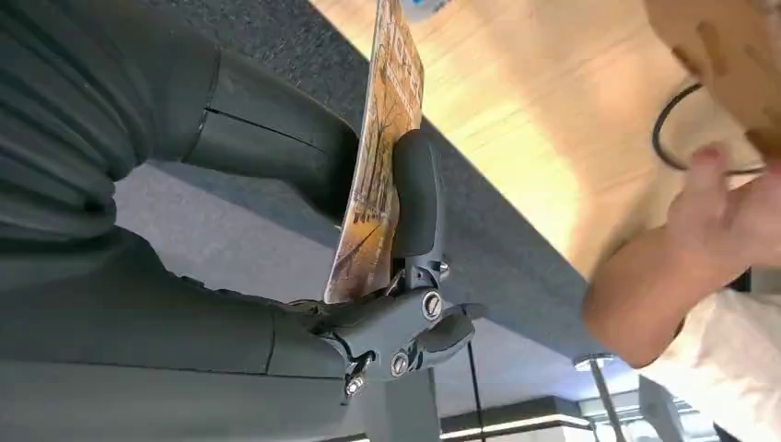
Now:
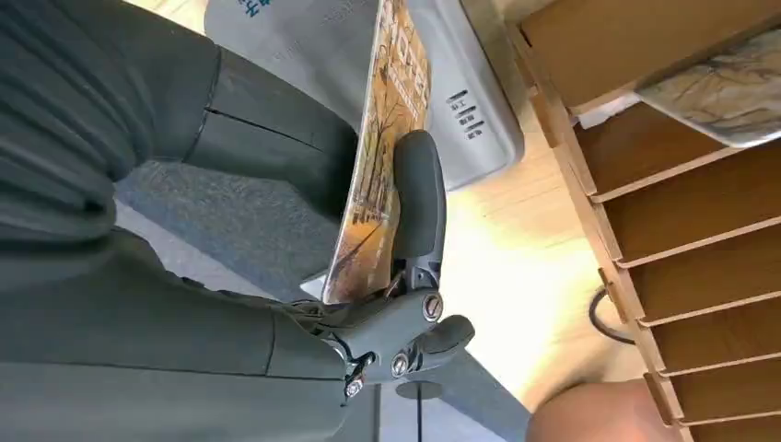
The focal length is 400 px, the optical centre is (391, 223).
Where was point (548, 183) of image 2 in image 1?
out of view
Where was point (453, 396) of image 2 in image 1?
[498, 313]
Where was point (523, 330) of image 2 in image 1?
[578, 174]
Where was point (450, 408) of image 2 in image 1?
[496, 326]
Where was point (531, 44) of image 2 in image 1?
out of view
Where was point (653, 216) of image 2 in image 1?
out of view
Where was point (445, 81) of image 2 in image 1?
out of view
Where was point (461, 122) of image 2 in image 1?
out of view
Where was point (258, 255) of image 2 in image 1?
[287, 199]
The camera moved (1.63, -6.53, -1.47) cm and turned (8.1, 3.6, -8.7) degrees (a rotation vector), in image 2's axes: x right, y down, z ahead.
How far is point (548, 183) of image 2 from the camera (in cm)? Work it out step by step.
In image 1: out of view, so can't triangulate
Estimated depth ≈ 22.9 cm
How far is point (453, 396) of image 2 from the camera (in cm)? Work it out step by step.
In image 1: (498, 313)
Lens distortion: small
Corrected for the turn = (498, 313) rotated by (-8.1, -3.6, 8.7) degrees = (456, 387)
Shift in y = 387 − 396 = -9 px, too small to triangulate
Estimated depth ≈ 243.5 cm
